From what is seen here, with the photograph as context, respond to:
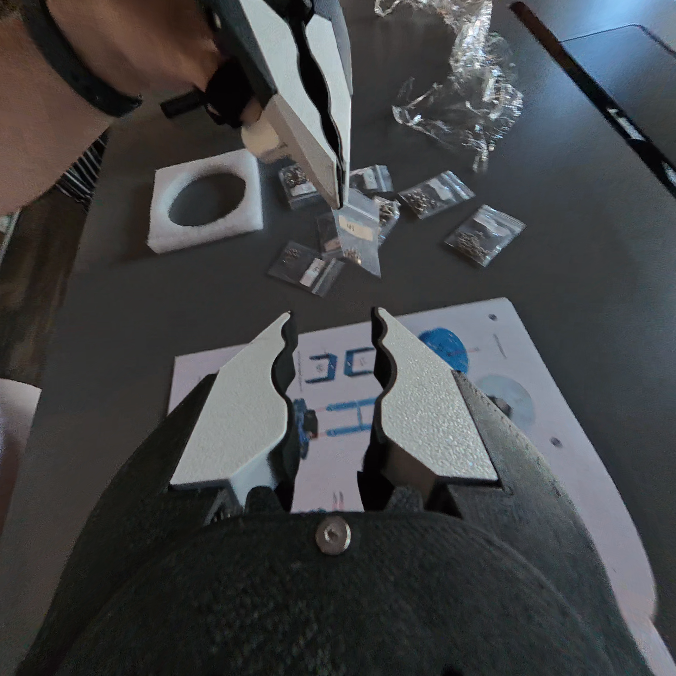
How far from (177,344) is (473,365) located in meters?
0.25

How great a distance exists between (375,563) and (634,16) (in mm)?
651

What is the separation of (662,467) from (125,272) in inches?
18.36

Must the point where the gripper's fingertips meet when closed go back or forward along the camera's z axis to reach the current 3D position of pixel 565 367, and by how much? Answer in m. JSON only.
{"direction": "forward", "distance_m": 0.055}

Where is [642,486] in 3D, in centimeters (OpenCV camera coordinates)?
(18.8, 9.2, 17.6)

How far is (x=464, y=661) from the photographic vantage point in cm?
3.8

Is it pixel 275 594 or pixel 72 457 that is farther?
pixel 72 457

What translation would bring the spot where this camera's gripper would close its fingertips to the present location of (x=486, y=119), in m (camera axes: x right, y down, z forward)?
(0.165, -0.226, 0.158)

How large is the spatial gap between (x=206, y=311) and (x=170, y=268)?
0.234 feet

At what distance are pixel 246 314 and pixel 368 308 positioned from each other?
0.11m

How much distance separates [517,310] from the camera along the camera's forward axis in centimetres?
22.9

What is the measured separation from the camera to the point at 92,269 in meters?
0.30

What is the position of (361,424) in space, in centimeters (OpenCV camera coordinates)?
(1.7, 6.2, 20.4)

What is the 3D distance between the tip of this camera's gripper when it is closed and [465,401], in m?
0.09

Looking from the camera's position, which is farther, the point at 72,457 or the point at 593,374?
the point at 72,457

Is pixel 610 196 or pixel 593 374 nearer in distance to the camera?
pixel 593 374

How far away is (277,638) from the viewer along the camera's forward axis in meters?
0.04

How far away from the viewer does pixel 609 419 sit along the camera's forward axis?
191mm

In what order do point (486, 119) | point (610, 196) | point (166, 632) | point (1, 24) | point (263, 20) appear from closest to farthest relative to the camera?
point (166, 632)
point (263, 20)
point (1, 24)
point (610, 196)
point (486, 119)

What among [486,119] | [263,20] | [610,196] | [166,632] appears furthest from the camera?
[486,119]

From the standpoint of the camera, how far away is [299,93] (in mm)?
154

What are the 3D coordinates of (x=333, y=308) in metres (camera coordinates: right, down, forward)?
(-0.004, -0.026, 0.251)

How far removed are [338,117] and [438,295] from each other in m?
0.15

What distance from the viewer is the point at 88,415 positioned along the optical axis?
23.9cm

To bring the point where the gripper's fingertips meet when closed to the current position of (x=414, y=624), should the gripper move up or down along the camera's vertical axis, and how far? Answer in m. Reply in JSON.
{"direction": "down", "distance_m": 0.054}

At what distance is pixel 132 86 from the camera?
0.20m

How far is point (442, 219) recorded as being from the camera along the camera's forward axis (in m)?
0.27
